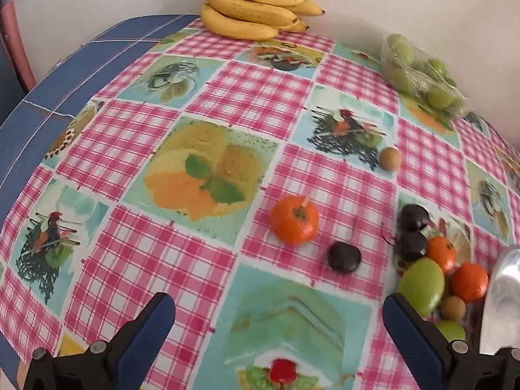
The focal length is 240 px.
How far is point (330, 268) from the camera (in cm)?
19.3
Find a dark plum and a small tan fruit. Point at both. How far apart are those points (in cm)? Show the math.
Dark plum: at (343, 257), depth: about 17.7 cm
Small tan fruit: at (390, 158), depth: about 22.8 cm
Offset in the image plane: about 11.5 cm
Depth offset = 22.8 - 17.7 = 5.1 cm
Total distance = sqrt(offset in the image plane^2 + depth offset^2) = sqrt(11.5^2 + 5.1^2) = 12.6 cm
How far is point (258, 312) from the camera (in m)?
0.171
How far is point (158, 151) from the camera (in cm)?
21.8
